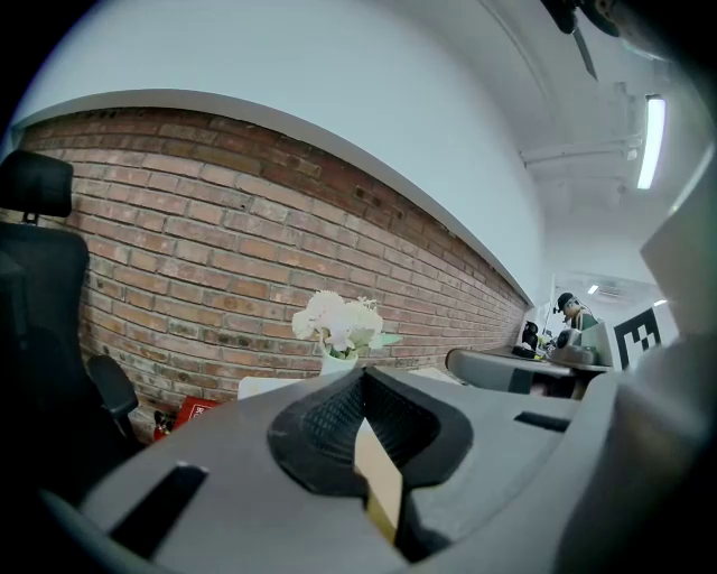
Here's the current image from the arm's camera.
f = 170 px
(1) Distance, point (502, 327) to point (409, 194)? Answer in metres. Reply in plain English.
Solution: Point (502, 327) and point (409, 194) sit about 1.904 metres from each other.
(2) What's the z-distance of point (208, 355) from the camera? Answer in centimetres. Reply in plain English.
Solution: The distance between the lens and point (208, 355) is 42.0 centimetres.
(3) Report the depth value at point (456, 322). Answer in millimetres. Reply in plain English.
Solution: The depth of point (456, 322) is 1001 millimetres.
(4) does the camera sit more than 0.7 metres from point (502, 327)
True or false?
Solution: True.
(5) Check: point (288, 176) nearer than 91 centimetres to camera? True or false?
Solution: True.
